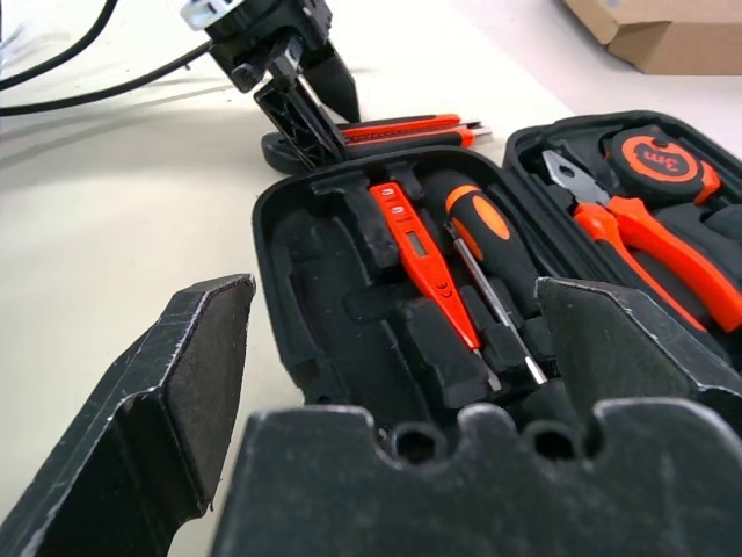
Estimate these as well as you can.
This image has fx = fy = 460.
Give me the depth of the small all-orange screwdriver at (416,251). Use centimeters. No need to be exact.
The camera is 22 centimeters from the small all-orange screwdriver at (416,251).
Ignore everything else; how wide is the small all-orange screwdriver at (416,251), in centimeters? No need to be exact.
About 2 centimeters.
